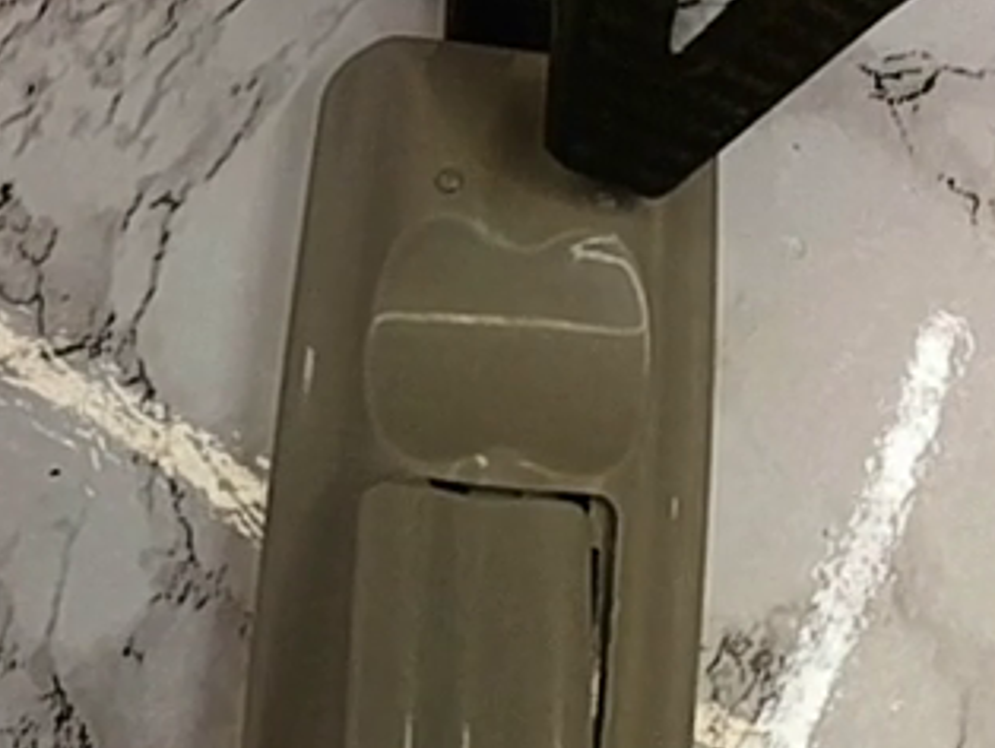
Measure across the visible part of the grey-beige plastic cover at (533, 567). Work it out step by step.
Real span: about 4.7 cm
Endpoints: (267, 544), (702, 582)
Apparent span = sqrt((702 - 267)^2 + (582 - 544)^2) = 437 px
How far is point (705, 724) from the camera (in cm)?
12.5
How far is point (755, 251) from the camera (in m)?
0.140
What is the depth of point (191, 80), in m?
0.140
